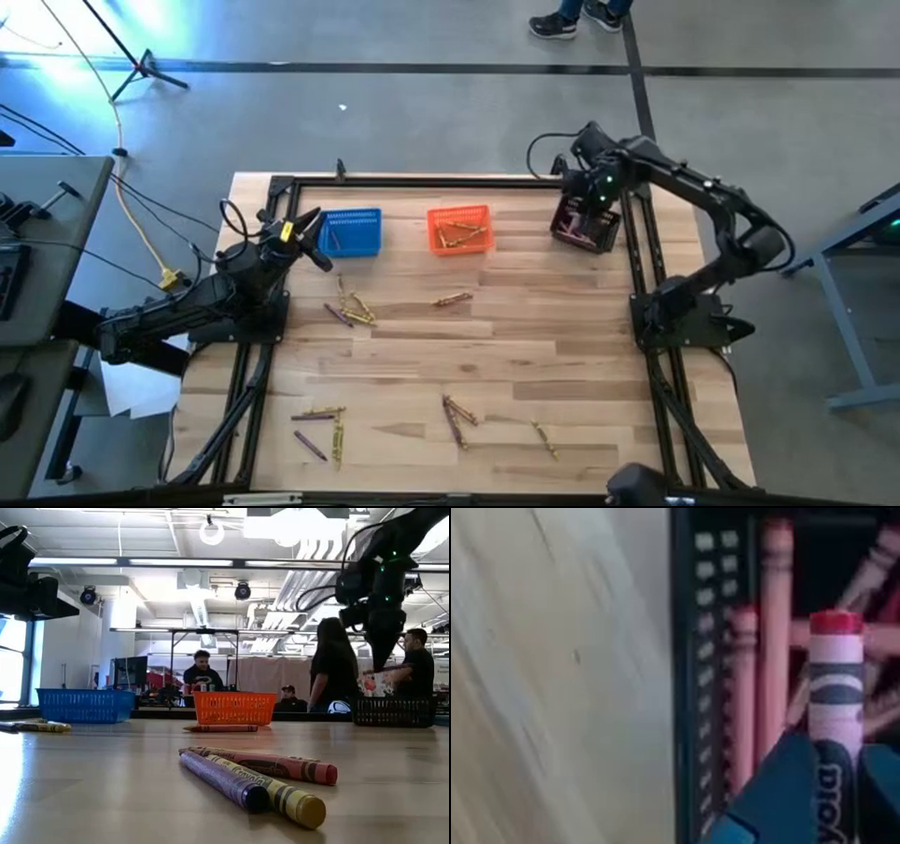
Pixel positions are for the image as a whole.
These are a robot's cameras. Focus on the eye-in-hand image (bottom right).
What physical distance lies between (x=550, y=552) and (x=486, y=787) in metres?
0.08

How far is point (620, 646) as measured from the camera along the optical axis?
218mm

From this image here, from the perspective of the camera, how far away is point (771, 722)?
18.4 cm

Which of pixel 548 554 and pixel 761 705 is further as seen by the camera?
pixel 548 554

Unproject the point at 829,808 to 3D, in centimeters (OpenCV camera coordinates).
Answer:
(2.2, 1.9, 9.3)

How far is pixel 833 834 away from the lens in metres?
0.09

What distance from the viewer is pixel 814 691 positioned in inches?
3.81

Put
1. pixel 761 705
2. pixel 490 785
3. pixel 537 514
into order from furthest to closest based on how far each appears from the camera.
1. pixel 490 785
2. pixel 537 514
3. pixel 761 705

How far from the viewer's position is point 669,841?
231mm

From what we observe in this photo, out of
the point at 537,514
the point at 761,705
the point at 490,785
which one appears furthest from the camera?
the point at 490,785

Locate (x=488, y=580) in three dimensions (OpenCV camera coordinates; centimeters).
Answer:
(-5.7, -3.0, 22.0)

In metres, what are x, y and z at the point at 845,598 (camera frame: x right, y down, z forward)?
(0.050, -0.023, 0.191)

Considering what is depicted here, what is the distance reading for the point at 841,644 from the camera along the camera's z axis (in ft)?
0.31

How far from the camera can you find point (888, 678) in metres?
0.19

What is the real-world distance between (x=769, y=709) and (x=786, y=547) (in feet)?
0.15

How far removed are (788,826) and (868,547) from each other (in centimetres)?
13.8

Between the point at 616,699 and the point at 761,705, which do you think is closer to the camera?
the point at 761,705

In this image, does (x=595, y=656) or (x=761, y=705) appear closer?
(x=761, y=705)

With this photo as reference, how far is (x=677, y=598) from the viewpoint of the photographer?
0.16 meters

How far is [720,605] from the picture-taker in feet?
0.56

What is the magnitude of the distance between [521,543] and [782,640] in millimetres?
88
